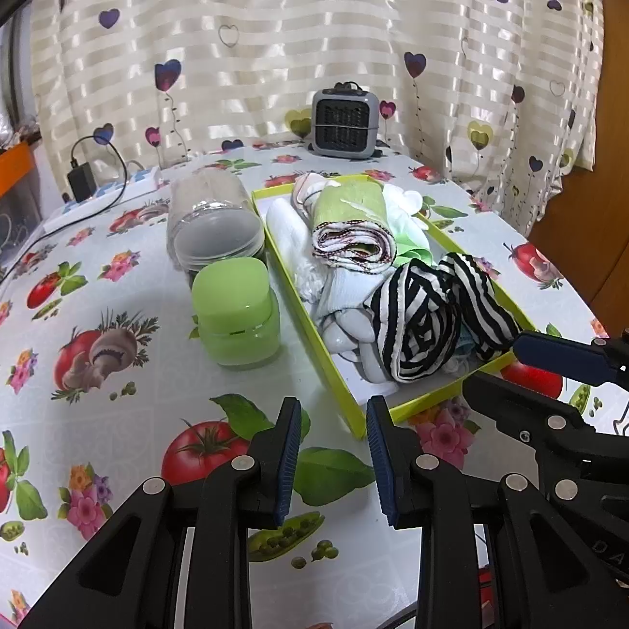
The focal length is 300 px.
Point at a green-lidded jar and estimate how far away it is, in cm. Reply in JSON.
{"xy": [233, 298], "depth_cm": 16.0}
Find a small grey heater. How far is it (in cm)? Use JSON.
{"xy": [344, 119], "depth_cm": 42.3}
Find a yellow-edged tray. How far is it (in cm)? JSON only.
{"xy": [354, 415], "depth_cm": 15.4}
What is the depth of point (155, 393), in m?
0.182
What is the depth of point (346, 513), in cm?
14.2
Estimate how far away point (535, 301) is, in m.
0.256
